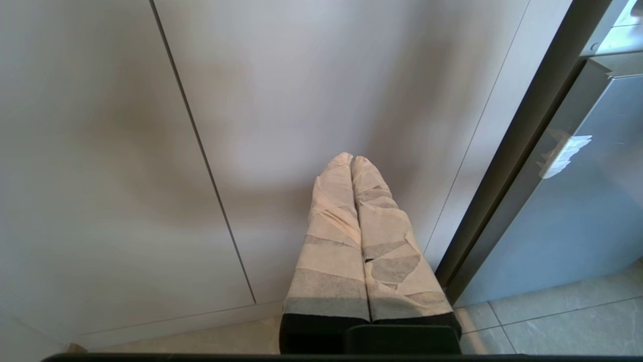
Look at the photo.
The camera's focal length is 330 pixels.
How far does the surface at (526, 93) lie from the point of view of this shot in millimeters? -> Roughly 583 mm
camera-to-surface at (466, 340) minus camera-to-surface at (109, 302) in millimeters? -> Roughly 232 mm
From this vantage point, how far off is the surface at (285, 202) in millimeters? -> Roughly 612 mm
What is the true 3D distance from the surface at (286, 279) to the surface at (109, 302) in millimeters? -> Roughly 411 mm
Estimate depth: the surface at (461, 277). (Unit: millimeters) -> Roughly 926 mm
